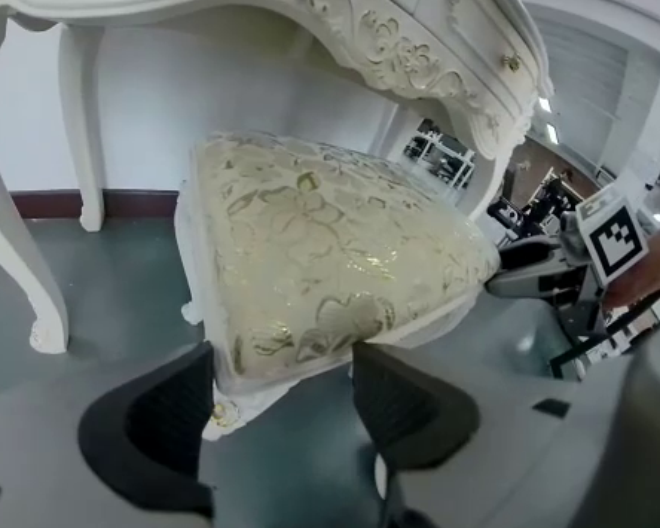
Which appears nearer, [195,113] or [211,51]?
[211,51]

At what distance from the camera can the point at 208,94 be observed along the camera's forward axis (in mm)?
404

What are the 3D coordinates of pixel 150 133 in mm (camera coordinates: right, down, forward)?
(-447, -332, 397)

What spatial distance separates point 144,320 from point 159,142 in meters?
0.46

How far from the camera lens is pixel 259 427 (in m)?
0.42

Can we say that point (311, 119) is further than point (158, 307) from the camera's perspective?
Yes

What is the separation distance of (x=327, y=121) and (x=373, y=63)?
50.7cm

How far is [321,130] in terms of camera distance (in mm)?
640

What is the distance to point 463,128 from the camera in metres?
0.33

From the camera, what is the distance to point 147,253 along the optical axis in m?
0.49

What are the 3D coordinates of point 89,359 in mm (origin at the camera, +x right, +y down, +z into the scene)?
(-464, 214, 281)

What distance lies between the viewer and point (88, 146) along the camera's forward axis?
286 millimetres

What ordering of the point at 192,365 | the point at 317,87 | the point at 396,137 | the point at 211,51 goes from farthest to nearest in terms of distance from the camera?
the point at 396,137
the point at 317,87
the point at 211,51
the point at 192,365

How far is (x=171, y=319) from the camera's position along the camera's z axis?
0.43m

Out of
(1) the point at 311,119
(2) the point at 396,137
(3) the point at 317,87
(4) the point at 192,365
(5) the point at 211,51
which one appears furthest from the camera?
(2) the point at 396,137

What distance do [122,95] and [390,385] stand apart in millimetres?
681

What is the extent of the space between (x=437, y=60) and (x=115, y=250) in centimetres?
79.6

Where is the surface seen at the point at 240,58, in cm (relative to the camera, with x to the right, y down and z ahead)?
(-19.2, -48.6, 37.2)

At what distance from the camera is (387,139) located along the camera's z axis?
0.72 metres

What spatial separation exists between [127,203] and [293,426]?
762 mm

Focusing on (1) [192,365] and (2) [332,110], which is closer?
(1) [192,365]

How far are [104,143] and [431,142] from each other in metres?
5.79

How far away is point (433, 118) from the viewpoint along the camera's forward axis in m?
0.57
